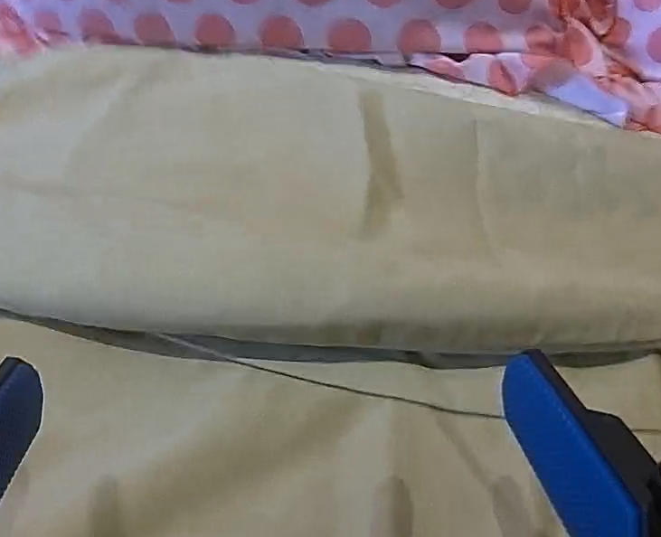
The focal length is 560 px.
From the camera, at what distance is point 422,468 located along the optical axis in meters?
0.154

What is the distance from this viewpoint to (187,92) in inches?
11.04

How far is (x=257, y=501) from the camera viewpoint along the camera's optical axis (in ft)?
0.469

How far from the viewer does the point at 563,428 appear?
3.55 inches

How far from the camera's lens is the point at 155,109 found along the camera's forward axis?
0.270 metres

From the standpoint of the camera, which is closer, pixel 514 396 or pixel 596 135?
pixel 514 396

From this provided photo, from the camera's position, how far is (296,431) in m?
0.159

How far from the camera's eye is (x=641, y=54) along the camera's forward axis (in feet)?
1.149

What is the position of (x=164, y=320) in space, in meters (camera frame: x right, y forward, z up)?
(-0.051, 0.168, -0.017)

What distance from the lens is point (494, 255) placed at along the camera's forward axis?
0.221m

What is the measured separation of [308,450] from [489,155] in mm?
167

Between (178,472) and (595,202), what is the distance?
211 millimetres

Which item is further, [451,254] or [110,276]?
[451,254]

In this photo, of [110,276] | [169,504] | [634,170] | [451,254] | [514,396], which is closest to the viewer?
[514,396]

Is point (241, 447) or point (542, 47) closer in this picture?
point (241, 447)

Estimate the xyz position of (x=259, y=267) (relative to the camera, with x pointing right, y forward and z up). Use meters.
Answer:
(-0.023, 0.176, 0.000)

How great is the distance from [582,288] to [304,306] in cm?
9.8

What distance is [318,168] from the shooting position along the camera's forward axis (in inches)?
9.64

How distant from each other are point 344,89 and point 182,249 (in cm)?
14.7

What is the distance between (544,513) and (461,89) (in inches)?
10.23

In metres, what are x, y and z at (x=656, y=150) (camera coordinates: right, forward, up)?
(0.182, 0.265, 0.059)

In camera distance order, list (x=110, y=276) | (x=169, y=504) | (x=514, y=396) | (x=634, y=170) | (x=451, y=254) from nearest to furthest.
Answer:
(x=514, y=396), (x=169, y=504), (x=110, y=276), (x=451, y=254), (x=634, y=170)

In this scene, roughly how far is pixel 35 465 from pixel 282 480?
70 millimetres
